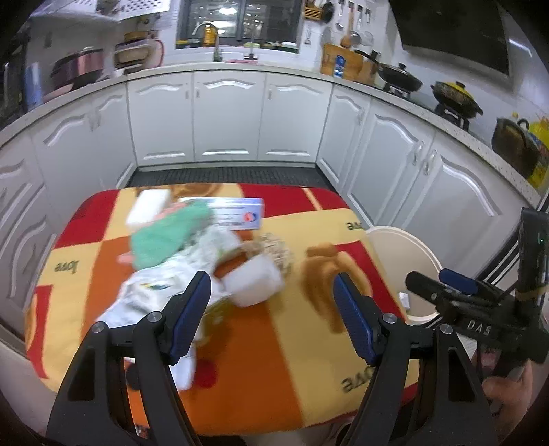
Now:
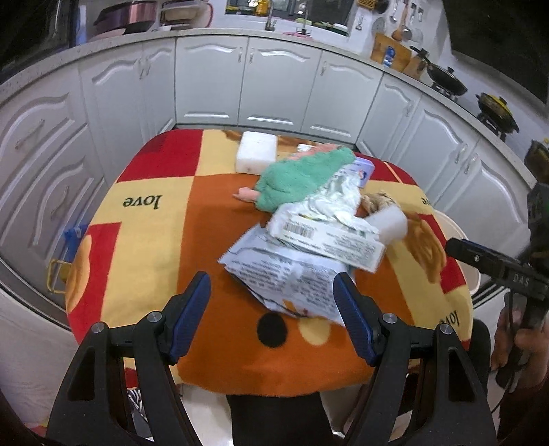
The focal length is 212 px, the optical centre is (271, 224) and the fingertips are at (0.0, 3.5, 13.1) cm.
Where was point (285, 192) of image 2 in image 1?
[142, 258]
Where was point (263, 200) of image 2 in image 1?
[135, 264]
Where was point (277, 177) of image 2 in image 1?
[134, 245]
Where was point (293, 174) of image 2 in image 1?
[147, 240]
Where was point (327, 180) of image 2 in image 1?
[186, 239]
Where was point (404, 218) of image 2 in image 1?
[272, 268]
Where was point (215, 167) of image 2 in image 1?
[118, 231]
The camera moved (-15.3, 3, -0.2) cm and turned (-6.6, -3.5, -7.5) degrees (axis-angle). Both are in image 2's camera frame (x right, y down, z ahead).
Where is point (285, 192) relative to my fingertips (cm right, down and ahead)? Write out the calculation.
In image 1: (142, 258)
Lens distortion: too large to triangulate
Depth ≈ 22.3 cm
Right of the camera ≈ 1.4 cm
Down from the camera ≈ -3.5 cm
From the fingertips = (right, down, depth) - fingertips = (1.4, -3.5, 22.3) - (0.0, 3.5, 13.1) = (1.4, -7.0, 9.2) cm
Would closing now pinch that exact spot? no
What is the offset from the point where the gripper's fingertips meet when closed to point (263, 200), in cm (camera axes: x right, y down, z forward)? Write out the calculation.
In image 1: (135, 264)
Lens distortion: too large to triangulate
Depth ≈ 24.2 cm
Right of the camera = (x - centre x) · depth / focal length = (263 - 271) · 24.2 / 212 = -0.9 cm
Down from the camera = (y - centre y) · depth / focal length = (200 - 224) · 24.2 / 212 = -2.7 cm
From the fingertips = (right, down, depth) - fingertips = (-0.9, -2.7, 24.2) - (0.0, 3.5, 13.1) = (-0.9, -6.2, 11.1) cm
Would closing now pinch that exact spot? no
